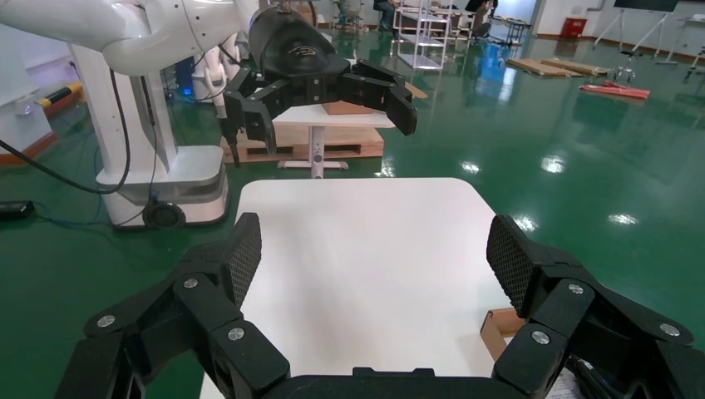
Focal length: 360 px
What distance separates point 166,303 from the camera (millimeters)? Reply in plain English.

Point 166,303 has a depth from the camera of 99 millimeters.

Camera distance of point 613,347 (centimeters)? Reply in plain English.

The distance from the camera to point 613,347 is 9.1 centimeters.

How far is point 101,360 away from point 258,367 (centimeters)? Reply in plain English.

The segment joining point 101,360 and point 258,367 has a length of 3.4 centimeters.

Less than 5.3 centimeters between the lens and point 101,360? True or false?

false

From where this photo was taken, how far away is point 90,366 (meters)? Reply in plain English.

The depth of point 90,366 is 0.074 meters.

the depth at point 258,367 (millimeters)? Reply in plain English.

From the lens, point 258,367 is about 73 millimeters away.

